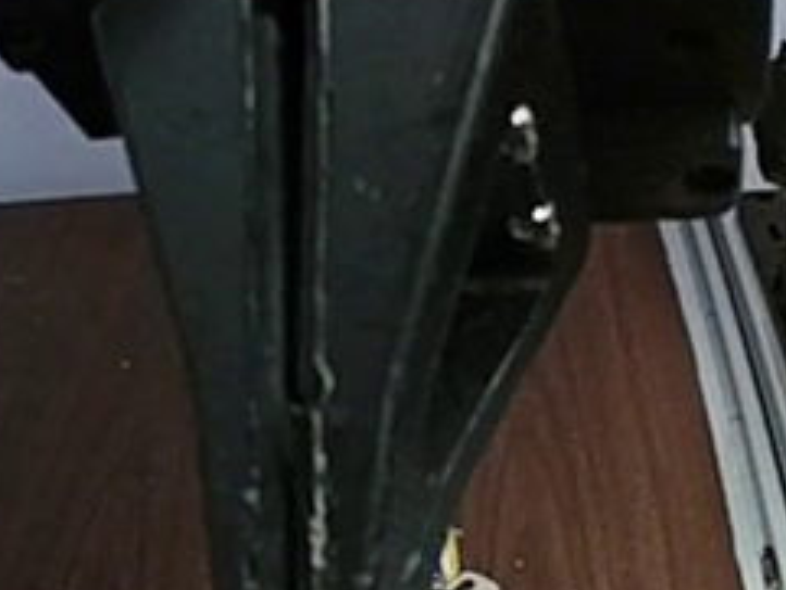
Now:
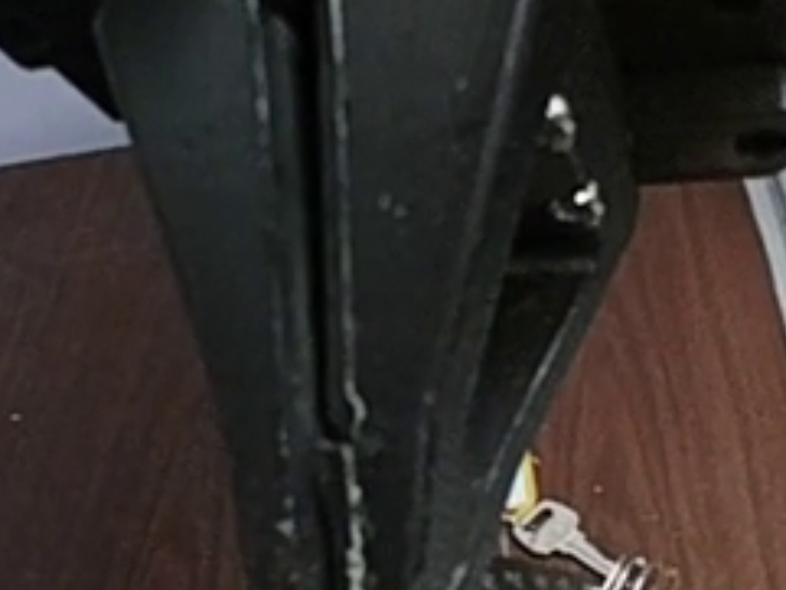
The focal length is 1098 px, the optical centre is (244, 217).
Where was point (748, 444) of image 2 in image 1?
[667, 527]
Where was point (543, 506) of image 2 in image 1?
[465, 577]
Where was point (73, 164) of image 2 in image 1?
[7, 212]
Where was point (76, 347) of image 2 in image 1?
[3, 394]
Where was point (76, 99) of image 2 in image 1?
[14, 148]
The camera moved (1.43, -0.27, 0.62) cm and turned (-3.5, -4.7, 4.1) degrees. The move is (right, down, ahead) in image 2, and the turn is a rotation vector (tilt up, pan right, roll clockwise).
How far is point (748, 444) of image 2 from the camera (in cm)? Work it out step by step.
In image 1: (667, 527)
Lens distortion: too large to triangulate
Depth by eye ≈ 41.4 cm
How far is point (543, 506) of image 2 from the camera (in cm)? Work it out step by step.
In image 1: (465, 577)
Lens distortion: too large to triangulate
Depth by eye ≈ 42.1 cm
